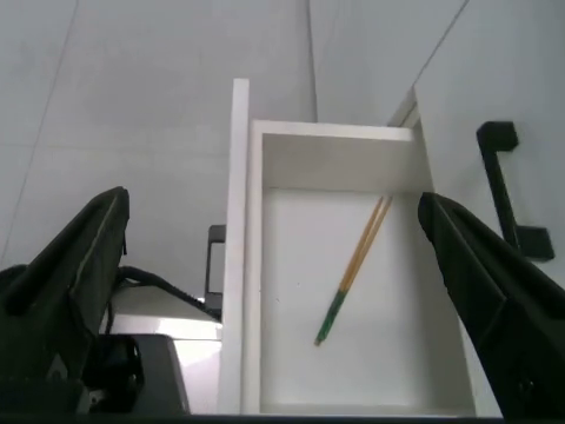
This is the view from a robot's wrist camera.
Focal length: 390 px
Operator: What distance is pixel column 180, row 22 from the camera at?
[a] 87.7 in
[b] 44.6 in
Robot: b
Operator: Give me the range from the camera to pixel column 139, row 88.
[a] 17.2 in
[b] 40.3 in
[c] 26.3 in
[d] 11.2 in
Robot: b
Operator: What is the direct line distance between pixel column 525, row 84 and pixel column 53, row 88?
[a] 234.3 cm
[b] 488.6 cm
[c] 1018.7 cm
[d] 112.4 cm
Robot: d
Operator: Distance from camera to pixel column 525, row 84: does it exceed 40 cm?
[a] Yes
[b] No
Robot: b
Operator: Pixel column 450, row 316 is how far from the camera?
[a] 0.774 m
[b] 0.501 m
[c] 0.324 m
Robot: b
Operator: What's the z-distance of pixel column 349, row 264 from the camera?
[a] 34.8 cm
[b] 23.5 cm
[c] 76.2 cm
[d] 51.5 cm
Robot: d
